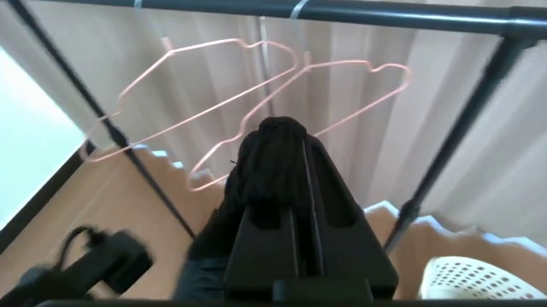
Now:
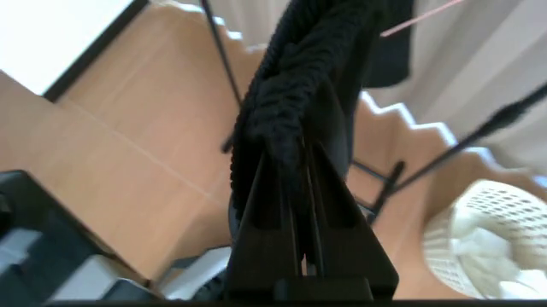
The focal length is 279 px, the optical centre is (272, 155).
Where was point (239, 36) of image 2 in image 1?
[181, 165]
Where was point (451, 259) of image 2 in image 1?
out of view
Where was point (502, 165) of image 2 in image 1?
[449, 230]
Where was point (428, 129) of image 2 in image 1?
[377, 209]
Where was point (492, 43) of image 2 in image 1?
[390, 138]
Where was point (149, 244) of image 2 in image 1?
out of view
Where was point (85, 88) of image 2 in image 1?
[20, 248]
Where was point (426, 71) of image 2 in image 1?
[352, 165]
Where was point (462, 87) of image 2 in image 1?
[385, 174]
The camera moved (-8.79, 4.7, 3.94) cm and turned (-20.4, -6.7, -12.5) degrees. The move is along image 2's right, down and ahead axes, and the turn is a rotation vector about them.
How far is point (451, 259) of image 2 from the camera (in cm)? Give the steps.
Match in image 1: out of view, so can't triangulate
Depth ≈ 88.1 cm
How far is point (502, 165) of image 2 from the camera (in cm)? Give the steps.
Match in image 1: (449, 230)
Lens distortion: small
Corrected for the turn = (449, 230) rotated by (20.4, 6.7, 12.5) degrees = (476, 172)
Parallax in x = 476 - 502 = -26 px
Pixels from centre = 476 - 272 = 204 px
Depth = (focal length × move right - pixels from centre × move ahead) / parallax = (279 × (-8.79) - 204 × 3.94) / (-26) = (-2452.41 - 803.76) / (-26) = -3256.17 / (-26) = 125.2 cm
